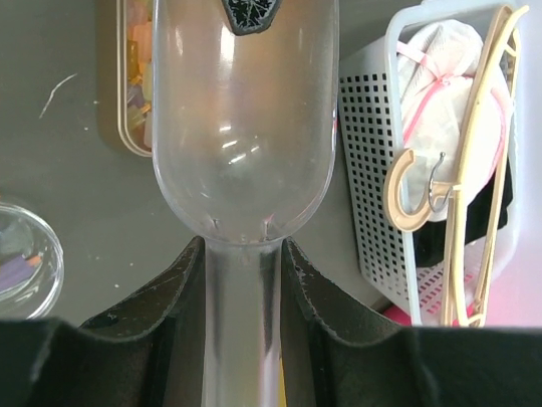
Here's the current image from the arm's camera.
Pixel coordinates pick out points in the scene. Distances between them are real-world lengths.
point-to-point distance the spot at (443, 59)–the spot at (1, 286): 433 millimetres.
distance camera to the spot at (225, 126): 136 millimetres.
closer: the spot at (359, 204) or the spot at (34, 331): The spot at (34, 331).
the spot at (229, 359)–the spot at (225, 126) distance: 77 millimetres.
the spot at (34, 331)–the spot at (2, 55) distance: 290 millimetres.
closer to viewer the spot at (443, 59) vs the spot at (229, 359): The spot at (229, 359).
